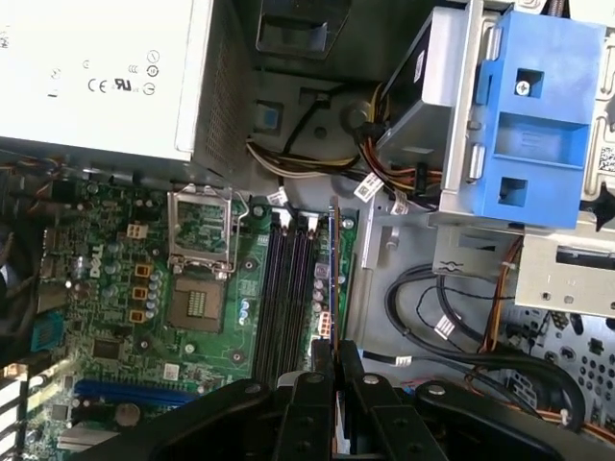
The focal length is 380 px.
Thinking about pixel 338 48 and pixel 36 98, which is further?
pixel 338 48

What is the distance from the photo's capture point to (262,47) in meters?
0.160

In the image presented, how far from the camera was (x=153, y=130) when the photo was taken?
158 mm

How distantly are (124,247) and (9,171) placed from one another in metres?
0.092

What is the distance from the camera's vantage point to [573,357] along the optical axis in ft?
0.837

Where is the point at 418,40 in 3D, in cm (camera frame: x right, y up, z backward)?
(5.2, 9.1, -17.7)

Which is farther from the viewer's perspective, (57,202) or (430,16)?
(57,202)

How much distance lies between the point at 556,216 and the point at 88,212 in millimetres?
312

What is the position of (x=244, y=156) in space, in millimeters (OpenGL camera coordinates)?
(-47, 58, -282)

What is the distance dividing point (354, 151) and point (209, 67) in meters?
0.168

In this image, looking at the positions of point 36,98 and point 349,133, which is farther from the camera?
point 349,133

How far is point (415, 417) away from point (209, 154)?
5.68 inches

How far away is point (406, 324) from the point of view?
32.3 cm

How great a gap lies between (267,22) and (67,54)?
8.4 centimetres

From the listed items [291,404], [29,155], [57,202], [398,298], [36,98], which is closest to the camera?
[291,404]

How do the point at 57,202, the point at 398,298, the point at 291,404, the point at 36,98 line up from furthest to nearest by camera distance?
the point at 398,298 → the point at 57,202 → the point at 36,98 → the point at 291,404

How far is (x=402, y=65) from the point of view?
0.207 m

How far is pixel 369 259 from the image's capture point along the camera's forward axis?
308 mm

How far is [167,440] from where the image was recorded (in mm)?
81

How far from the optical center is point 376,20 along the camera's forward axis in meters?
0.190

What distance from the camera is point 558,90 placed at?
0.488 ft

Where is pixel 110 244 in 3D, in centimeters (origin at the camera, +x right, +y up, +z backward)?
(-15.4, -0.8, -29.4)

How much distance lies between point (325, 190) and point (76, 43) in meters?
0.196
